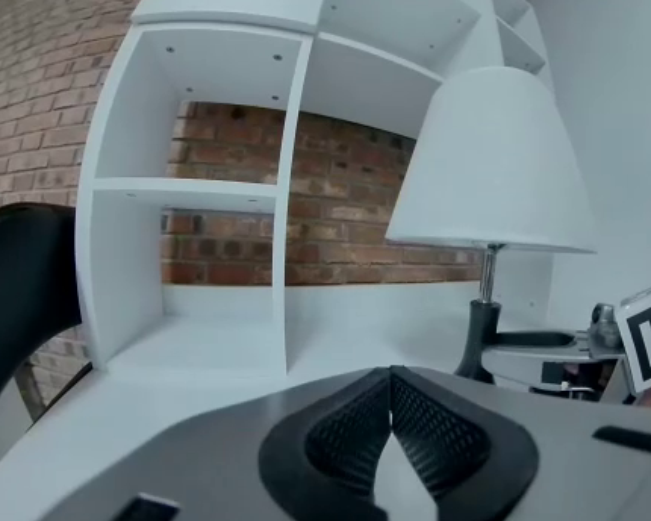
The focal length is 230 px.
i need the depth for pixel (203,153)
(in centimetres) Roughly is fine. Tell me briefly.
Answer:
53 centimeters.
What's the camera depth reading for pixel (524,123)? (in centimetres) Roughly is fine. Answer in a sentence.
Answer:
It's about 11 centimeters away.
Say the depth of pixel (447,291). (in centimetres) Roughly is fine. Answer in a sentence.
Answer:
Its depth is about 62 centimeters.
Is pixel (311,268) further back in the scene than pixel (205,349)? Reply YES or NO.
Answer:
YES
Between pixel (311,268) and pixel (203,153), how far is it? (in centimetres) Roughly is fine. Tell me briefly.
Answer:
~40 centimeters
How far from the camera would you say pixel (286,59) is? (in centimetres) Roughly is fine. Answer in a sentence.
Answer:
The camera is 30 centimeters from pixel (286,59).
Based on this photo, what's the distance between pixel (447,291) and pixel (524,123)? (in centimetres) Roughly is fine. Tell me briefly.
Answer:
~59 centimeters
